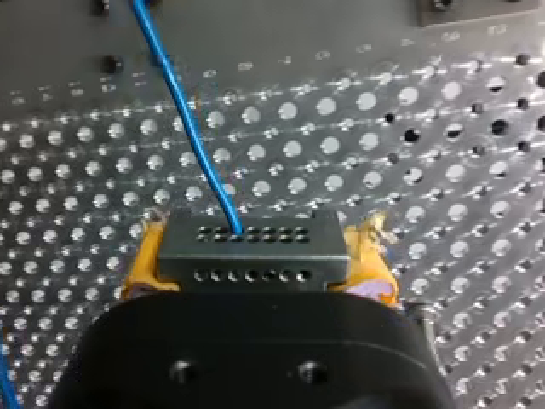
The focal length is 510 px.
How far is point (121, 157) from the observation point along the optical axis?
0.965 ft

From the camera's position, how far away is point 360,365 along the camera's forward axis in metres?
0.074

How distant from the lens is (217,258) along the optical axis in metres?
0.114

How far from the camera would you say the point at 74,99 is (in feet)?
0.953

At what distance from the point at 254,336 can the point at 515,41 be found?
219 mm

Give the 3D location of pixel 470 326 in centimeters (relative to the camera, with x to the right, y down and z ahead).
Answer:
(10.7, 6.6, 28.0)

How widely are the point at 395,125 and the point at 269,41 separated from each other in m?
0.077

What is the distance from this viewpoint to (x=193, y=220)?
0.128 m

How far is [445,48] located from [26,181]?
25.0cm

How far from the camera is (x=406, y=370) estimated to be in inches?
2.94

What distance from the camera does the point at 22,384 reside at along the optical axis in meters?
0.355

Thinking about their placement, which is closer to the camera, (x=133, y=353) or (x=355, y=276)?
(x=133, y=353)

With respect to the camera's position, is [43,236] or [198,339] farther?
[43,236]

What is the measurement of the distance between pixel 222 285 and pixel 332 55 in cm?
17.3

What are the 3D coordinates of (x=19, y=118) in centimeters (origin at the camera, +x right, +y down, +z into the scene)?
(-15.1, -5.1, 30.0)

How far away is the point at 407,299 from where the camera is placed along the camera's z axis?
0.283m

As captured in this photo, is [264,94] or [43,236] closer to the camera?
[264,94]

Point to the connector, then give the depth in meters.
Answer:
[249,247], 0.117 meters
